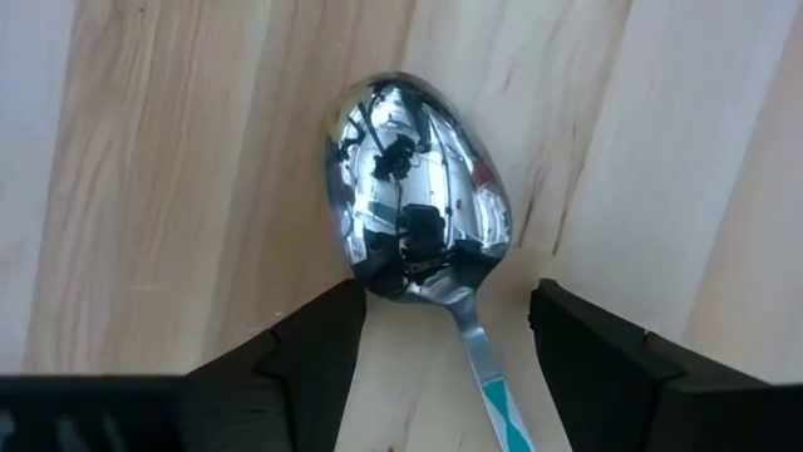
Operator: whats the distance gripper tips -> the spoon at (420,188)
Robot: 3.3cm
